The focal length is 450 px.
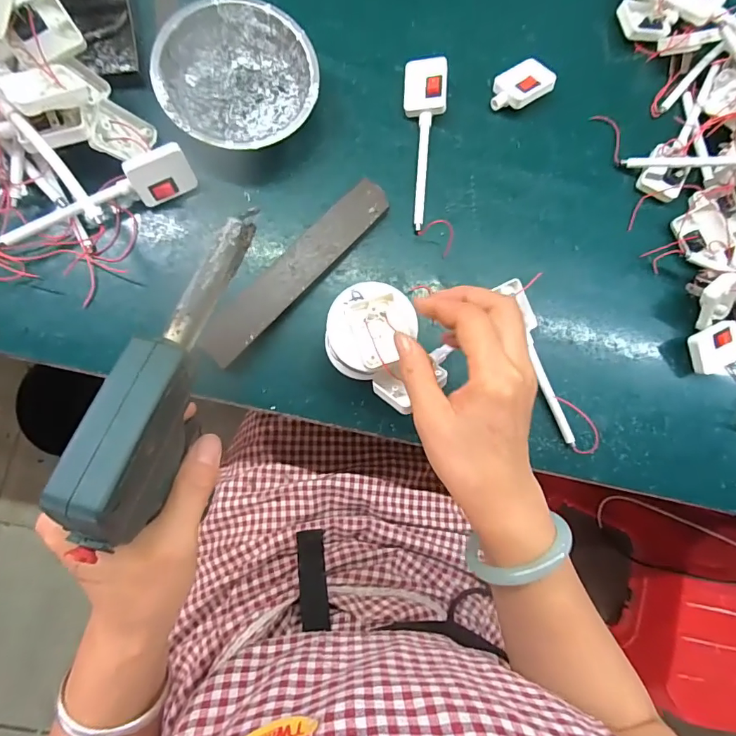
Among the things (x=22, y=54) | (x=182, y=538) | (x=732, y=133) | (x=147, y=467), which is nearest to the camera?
(x=147, y=467)

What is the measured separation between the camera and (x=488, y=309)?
0.275 meters

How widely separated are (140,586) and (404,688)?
146 mm

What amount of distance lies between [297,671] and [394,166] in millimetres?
394

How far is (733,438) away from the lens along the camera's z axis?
0.422 metres

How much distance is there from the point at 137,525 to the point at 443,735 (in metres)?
0.171

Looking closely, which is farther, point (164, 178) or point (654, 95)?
point (654, 95)

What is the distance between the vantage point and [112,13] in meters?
0.380

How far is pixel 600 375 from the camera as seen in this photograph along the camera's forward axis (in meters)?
0.412

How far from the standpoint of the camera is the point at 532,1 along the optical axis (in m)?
0.440

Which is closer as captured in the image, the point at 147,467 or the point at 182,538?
the point at 147,467

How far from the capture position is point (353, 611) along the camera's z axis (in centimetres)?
39.1

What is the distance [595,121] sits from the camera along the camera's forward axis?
0.436 meters

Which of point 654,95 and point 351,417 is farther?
point 654,95

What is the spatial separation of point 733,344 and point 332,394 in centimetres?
36.5

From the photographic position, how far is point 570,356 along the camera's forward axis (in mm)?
407

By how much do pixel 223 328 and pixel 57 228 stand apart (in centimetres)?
16.1

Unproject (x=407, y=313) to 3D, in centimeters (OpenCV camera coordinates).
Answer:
(2.8, -3.9, 32.2)

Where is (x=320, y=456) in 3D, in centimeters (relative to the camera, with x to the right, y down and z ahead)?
(-5.4, 9.9, 50.6)

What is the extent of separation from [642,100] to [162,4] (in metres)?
0.456

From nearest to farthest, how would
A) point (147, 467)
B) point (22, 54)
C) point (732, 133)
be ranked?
point (147, 467) → point (22, 54) → point (732, 133)

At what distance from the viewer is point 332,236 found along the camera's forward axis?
1.239ft

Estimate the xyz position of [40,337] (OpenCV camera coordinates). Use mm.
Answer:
(-263, -24, 361)
